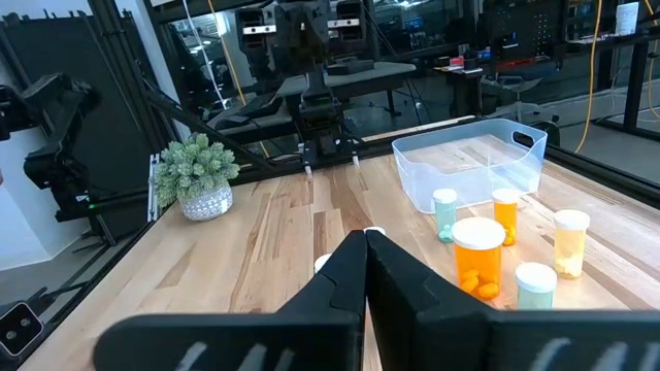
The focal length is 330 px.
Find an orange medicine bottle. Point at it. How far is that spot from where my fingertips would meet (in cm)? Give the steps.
Where the fingertips would meet: pixel (371, 242), depth ≈ 10.9 cm
Orange medicine bottle: pixel (477, 232), depth ≈ 29.5 cm
Forward = object depth − fingertip depth = 29.5 − 10.9 = 18.6 cm
Right of the fingertips ≈ 11.3 cm
Down from the fingertips ≈ 2.3 cm
Distance = √(forward² + right² + down²) = √(18.6² + 11.3² + 2.3²) = 21.9 cm
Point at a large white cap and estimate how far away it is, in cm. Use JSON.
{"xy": [571, 220], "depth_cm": 29.2}
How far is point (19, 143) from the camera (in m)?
2.294
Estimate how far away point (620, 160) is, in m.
2.297
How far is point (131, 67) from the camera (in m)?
0.643
